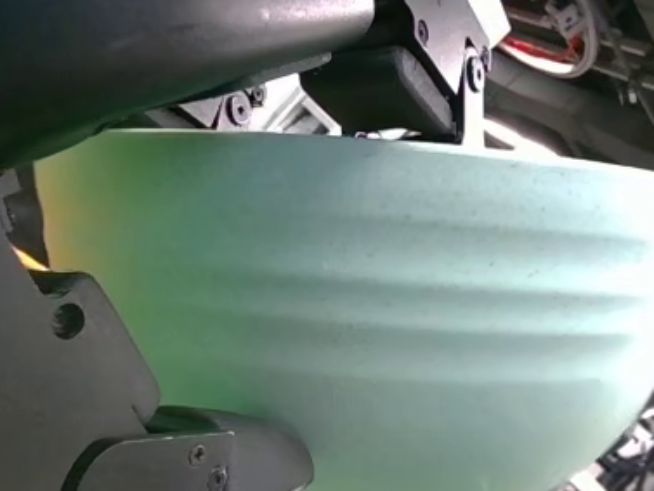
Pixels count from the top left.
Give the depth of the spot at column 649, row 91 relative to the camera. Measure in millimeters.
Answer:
4526 mm
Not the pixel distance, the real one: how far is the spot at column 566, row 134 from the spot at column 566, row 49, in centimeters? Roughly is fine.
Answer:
75 cm
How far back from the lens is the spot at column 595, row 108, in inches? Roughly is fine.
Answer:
198 in
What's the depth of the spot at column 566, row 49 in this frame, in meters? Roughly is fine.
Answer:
4.84 m
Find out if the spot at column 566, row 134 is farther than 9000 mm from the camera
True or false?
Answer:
False
